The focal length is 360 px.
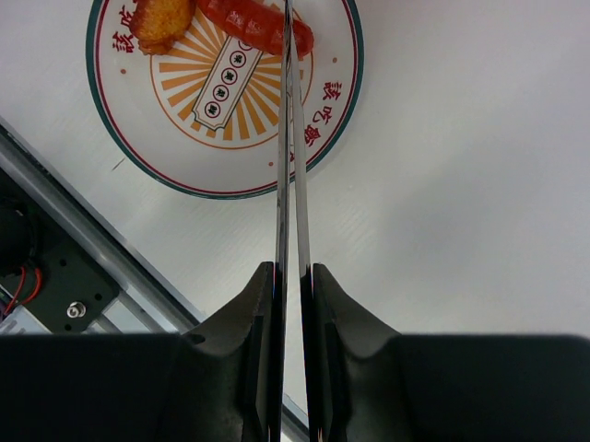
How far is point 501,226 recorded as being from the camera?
0.943 ft

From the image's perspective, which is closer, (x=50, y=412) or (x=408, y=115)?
(x=50, y=412)

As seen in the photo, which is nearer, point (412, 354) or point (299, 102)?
point (412, 354)

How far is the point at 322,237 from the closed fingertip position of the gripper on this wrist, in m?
0.147

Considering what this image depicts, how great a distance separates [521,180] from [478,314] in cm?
11.3

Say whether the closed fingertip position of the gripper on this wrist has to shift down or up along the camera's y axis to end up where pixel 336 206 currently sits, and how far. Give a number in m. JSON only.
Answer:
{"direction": "up", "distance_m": 0.034}

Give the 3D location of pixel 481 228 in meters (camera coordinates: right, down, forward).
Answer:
(0.147, 0.003, 0.288)

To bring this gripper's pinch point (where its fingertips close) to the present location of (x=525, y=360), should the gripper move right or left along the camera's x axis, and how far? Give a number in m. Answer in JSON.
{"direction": "right", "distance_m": 0.022}

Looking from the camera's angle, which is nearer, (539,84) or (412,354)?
(412,354)

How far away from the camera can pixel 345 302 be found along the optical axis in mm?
100

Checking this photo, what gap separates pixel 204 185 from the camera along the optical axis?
0.276 metres

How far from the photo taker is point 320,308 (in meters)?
0.098

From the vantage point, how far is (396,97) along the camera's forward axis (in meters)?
0.277

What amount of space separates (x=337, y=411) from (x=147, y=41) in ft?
0.911

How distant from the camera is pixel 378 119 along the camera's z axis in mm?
280

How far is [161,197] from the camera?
296 millimetres

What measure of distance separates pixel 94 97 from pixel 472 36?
0.288 meters

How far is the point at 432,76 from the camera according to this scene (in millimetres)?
274

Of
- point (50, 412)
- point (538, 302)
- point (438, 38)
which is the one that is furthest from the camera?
point (538, 302)

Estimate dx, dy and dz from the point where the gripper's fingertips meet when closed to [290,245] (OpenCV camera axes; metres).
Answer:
(-0.005, -0.003, 0.146)

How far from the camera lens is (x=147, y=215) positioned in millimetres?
299

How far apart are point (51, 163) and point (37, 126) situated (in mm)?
31

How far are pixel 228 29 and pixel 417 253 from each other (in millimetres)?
222

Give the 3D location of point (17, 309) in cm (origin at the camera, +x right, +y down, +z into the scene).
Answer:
(-24.7, 7.5, 31.3)

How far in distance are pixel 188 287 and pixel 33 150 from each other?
17.1 cm

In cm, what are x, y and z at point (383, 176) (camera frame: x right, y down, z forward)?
(6.7, -3.9, 28.6)

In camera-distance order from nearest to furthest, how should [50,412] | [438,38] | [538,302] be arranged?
[50,412], [438,38], [538,302]
